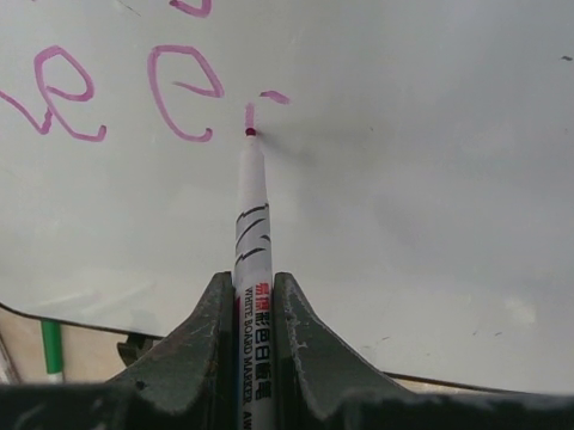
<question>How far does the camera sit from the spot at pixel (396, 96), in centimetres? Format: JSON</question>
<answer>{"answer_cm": 15.3}</answer>
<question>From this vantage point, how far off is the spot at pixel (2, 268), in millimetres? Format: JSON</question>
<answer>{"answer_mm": 299}</answer>
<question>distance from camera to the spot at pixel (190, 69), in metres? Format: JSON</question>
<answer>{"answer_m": 0.158}</answer>
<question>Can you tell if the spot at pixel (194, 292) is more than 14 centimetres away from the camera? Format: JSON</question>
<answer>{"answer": true}</answer>
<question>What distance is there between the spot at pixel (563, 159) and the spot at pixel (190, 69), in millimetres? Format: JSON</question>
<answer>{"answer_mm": 119}</answer>
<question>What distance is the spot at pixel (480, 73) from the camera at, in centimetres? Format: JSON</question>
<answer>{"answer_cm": 14.2}</answer>
